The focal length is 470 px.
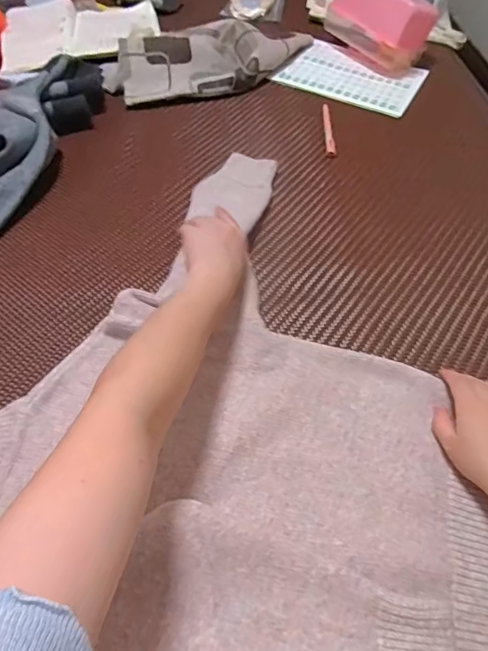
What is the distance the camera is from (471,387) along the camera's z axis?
0.465 meters

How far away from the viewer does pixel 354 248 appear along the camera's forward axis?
644mm

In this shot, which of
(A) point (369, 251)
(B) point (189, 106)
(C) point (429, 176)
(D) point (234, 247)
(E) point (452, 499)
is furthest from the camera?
(B) point (189, 106)

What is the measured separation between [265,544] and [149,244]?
417 mm

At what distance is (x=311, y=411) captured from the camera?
0.480 metres

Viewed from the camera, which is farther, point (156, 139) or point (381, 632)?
point (156, 139)

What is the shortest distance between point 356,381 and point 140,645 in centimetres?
30.3

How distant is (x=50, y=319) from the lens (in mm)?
573

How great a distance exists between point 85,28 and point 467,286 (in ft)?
3.204

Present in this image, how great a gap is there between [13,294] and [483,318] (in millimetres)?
577

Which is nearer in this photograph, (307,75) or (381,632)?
(381,632)

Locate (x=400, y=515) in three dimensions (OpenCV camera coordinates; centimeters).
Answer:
(13.9, 16.9, 42.3)

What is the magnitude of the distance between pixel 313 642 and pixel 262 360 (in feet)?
0.836

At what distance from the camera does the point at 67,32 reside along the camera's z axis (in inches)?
38.81

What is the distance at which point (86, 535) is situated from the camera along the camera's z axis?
9.86 inches

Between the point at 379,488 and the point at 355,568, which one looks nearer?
the point at 355,568

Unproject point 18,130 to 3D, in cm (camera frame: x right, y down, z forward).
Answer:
(-32.4, -28.0, 68.1)

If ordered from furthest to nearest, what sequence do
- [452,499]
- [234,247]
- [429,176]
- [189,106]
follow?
[189,106] > [429,176] > [234,247] > [452,499]

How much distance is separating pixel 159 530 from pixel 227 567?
6.3 centimetres

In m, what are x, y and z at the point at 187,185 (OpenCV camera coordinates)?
(-0.086, -0.211, 0.714)

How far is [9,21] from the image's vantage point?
3.350 ft

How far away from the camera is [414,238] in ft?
2.140

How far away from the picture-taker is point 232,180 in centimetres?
69.2
